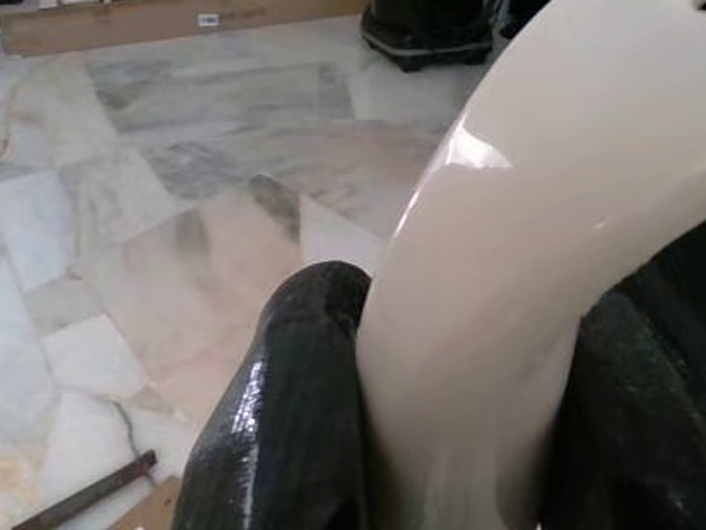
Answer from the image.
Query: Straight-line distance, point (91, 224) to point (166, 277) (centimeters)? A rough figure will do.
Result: 22 cm.
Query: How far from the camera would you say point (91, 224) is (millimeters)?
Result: 1287 mm.
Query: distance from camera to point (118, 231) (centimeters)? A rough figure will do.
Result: 127 cm.
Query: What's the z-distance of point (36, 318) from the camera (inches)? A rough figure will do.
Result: 43 in.
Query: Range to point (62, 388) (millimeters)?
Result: 1000 mm.
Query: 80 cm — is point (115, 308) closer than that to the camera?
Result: No.
